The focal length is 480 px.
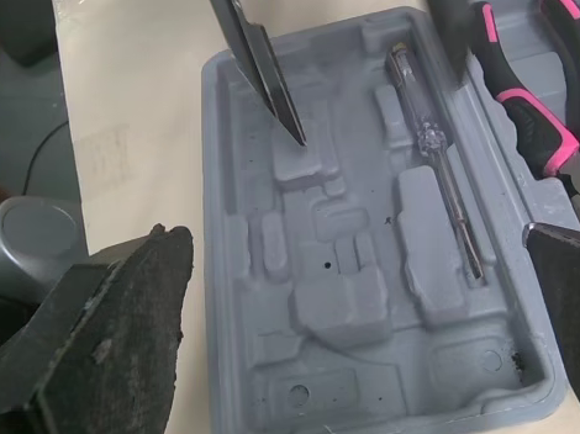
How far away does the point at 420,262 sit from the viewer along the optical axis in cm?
18.6

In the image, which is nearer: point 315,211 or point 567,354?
point 567,354

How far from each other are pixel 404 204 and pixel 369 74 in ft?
0.274

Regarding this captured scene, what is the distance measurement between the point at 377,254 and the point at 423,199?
31 mm

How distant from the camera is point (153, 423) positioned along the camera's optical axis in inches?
2.97

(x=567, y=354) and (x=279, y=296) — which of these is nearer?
(x=567, y=354)

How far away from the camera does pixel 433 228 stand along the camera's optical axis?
19.0 cm

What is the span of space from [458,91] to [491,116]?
0.064 feet

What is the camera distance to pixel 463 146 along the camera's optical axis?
19.5cm

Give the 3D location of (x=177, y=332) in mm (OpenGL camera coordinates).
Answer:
(-20, -21, -91)

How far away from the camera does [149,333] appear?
7.7cm

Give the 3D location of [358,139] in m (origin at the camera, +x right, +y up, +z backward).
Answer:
(0.033, 0.037, -0.231)

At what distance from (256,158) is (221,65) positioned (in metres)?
0.053

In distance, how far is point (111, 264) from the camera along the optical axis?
0.073m

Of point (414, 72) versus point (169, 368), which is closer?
point (169, 368)

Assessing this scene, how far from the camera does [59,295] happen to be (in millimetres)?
67

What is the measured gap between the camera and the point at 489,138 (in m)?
0.195

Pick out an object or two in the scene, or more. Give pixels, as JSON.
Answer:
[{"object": "clear-handled screwdriver", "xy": [431, 138]}]
